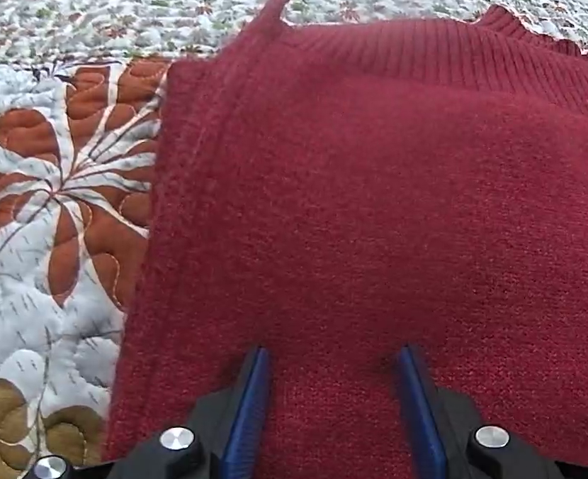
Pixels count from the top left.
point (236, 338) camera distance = 12.3 cm
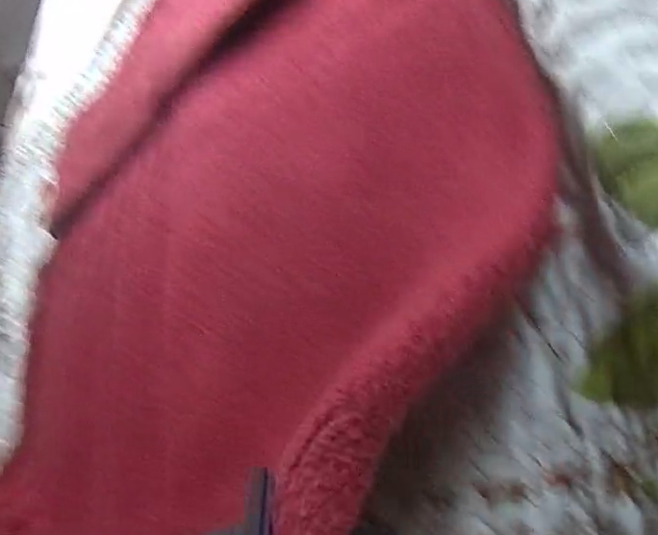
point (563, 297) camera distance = 16.0 cm
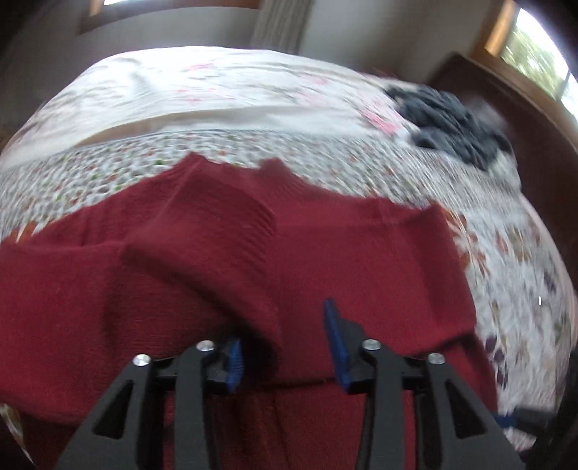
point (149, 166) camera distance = 21.8 cm
